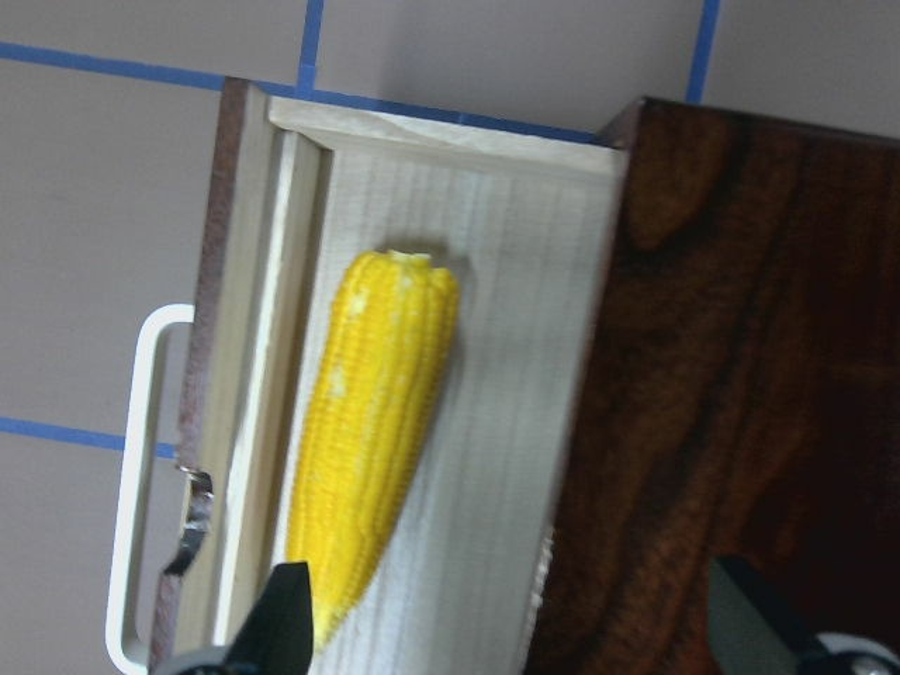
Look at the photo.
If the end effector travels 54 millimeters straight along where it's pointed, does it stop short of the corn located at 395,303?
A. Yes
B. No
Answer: A
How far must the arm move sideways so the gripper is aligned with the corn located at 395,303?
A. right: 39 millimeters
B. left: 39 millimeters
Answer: B
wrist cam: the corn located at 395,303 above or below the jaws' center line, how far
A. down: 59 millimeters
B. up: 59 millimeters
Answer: B
